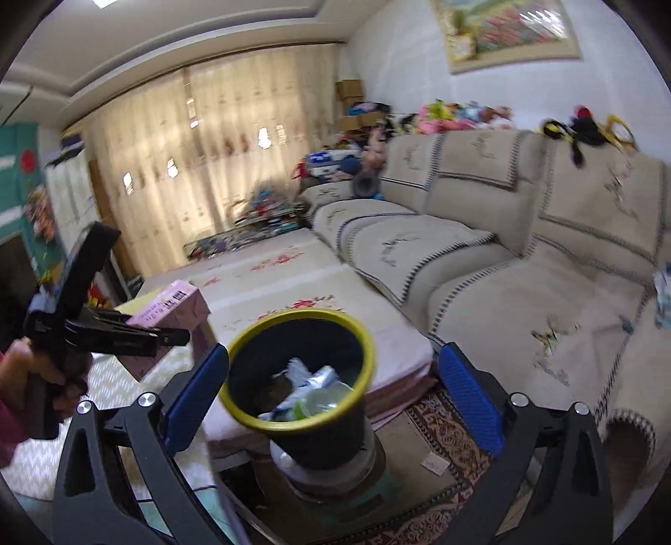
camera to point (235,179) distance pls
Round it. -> 9 feet.
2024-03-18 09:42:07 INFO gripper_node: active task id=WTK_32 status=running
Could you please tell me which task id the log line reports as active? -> The active task id is WTK_32.
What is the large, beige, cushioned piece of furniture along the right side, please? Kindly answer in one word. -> Sofa
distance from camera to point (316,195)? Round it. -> 7 feet.
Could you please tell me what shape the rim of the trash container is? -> Round, like a circle.
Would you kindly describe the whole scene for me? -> This is a living room with a large light-coloured sectional sofa, patterned covers and closed cream curtains along the far wall. Soft toys and other belongings are piled on and around the sofa. In the foreground, a hand-held gripper with blue pads is near a bin, and another gripper on the left is holding a small box.
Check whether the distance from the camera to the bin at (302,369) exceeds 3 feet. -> No.
